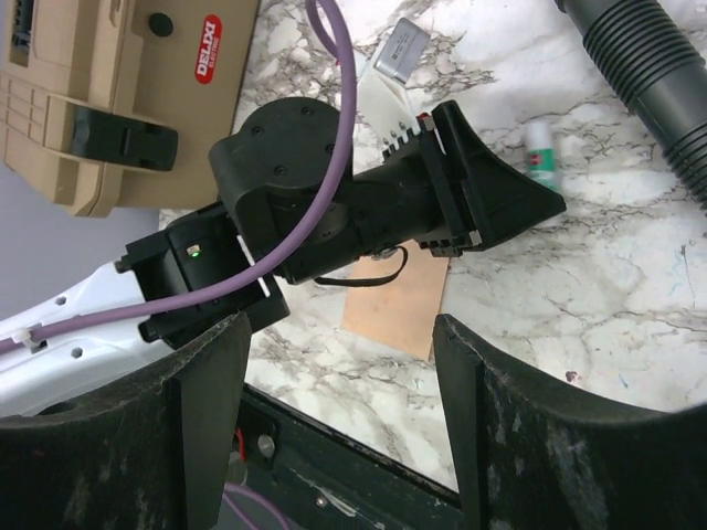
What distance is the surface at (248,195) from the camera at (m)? Roughly 0.199 m.
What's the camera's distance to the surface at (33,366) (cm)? Roughly 22.7 cm.
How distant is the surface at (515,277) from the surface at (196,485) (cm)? Roughly 32.4 cm.
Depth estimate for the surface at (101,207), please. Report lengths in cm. Roughly 47.6 cm.
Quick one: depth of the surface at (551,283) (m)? Roughly 0.352 m.
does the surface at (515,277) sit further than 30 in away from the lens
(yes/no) No.
